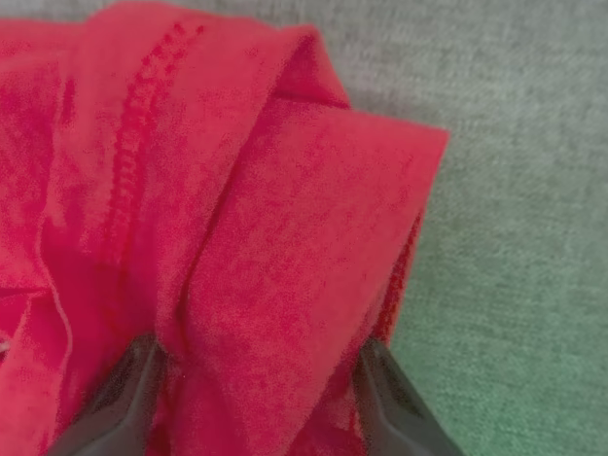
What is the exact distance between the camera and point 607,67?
0.308 feet

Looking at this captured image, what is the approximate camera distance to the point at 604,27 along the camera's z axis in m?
0.094

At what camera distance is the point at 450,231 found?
0.097 metres

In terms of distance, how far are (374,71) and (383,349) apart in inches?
2.09

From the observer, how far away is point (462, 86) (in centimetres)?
9.7

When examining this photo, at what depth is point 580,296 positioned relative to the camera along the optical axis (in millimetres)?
95

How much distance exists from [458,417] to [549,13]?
0.254ft

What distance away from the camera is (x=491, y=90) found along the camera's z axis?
9.6 centimetres

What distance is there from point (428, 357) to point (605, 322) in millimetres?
33

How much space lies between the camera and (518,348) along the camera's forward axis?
96 millimetres

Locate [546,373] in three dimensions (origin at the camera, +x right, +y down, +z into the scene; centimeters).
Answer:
(4.7, 2.9, 9.6)

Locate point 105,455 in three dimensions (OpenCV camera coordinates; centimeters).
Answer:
(-3.1, 3.5, 6.8)

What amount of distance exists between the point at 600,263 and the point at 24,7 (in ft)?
0.424

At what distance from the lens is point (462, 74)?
0.317ft

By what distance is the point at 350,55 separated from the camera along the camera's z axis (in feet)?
0.325

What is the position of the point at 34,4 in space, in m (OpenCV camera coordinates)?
(-0.059, -0.049, 0.106)

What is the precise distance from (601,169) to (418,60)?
3.8 centimetres
